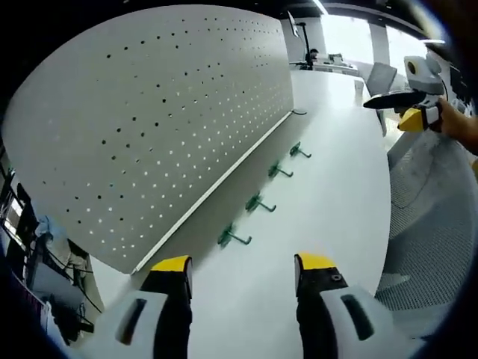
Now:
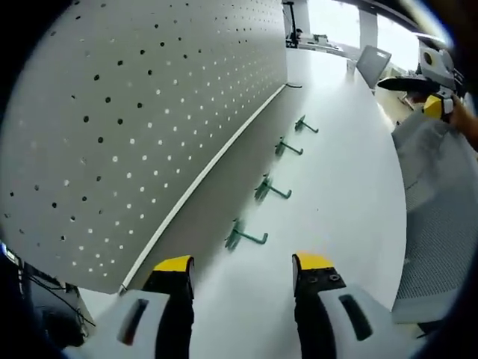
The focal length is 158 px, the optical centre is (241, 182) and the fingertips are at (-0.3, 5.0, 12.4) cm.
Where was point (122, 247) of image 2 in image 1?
[142, 236]
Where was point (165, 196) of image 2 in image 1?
[179, 204]
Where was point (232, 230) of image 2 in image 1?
[225, 232]
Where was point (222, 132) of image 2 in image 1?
[226, 158]
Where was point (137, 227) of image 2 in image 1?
[155, 223]
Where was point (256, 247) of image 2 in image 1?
[242, 247]
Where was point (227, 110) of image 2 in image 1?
[231, 140]
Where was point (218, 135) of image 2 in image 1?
[223, 161]
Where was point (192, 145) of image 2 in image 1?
[202, 167]
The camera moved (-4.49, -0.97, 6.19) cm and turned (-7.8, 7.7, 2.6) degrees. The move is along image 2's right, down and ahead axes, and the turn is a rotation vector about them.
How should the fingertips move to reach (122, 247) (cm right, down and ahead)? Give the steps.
In image 1: (142, 236)
Lens distortion: too large to triangulate
Depth: about 14.3 cm
Right of the camera: about -14.8 cm
Down from the camera: about 8.0 cm
From the fingertips = (right, down, depth) - fingertips = (-14.8, 8.0, 14.3) - (-0.3, 5.0, 12.4) = (-14.5, 3.0, 1.9) cm
Between the fingers? no
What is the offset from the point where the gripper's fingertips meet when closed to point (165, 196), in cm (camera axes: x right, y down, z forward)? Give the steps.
In image 1: (179, 204)
Lens distortion: too large to triangulate
Depth: about 19.4 cm
Right of the camera: about -10.2 cm
Down from the camera: about 1.8 cm
From the fingertips = (right, down, depth) - fingertips = (-10.2, 1.8, 19.4) - (-0.3, 5.0, 12.4) = (-9.9, -3.2, 7.0) cm
Between the fingers? no
